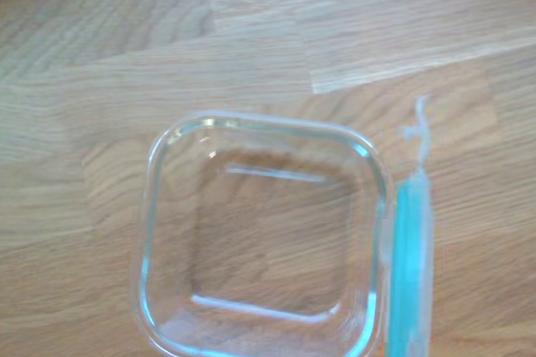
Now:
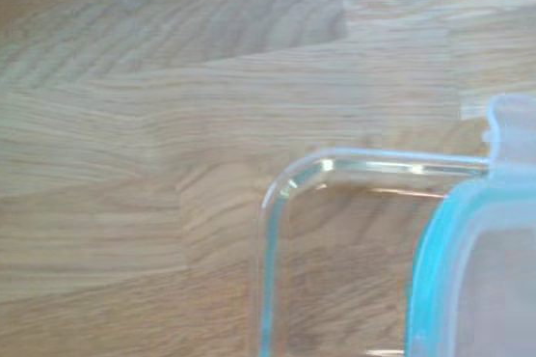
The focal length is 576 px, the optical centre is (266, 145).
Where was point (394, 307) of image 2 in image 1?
[264, 255]
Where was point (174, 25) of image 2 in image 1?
[75, 32]
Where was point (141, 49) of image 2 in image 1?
[50, 53]
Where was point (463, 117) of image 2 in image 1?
[314, 92]
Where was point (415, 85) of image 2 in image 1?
[272, 67]
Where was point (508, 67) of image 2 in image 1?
[350, 47]
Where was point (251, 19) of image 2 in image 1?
[136, 23]
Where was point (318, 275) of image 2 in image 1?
[199, 230]
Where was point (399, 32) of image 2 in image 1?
[257, 25]
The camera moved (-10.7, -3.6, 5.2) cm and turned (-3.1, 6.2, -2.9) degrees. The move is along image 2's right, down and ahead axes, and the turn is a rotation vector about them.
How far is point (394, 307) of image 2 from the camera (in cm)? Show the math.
Same point in image 1: (264, 255)
Lens distortion: small
Corrected for the turn = (264, 255) rotated by (3.1, -6.2, 2.9) degrees = (197, 222)
Disparity in x = 197 - 394 = -197 px
Pixels from centre = 197 - 266 = -69 px
Depth = (focal length * move right - pixels from centre * move ahead) / disparity = (576 * (-10.7) - (-69) * 5.2) / (-197) = (-6163.2 - (-358.8)) / (-197) = -5804.4 / (-197) = 29.5 cm
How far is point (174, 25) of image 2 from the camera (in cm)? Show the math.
Same point in image 1: (75, 32)
Lens distortion: small
Corrected for the turn = (75, 32) rotated by (3.1, -6.2, 2.9) degrees = (7, -18)
Disparity in x = 7 - 174 = -167 px
Pixels from centre = 7 - 266 = -259 px
Depth = (focal length * move right - pixels from centre * move ahead) / disparity = (576 * (-10.7) - (-259) * 5.2) / (-167) = (-6163.2 - (-1346.8)) / (-167) = -4816.4 / (-167) = 28.8 cm
